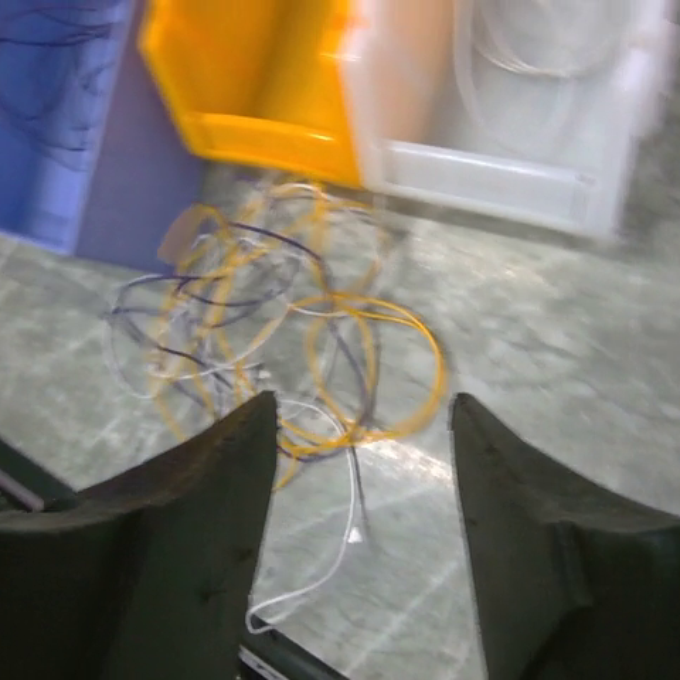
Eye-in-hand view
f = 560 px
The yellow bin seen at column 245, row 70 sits 0.27 m from the gripper's fingertips.
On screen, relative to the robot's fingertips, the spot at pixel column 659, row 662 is lower.
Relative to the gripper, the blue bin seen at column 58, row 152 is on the left.
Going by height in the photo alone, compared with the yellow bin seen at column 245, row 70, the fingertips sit lower.
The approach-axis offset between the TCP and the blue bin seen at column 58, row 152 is 0.29 m.
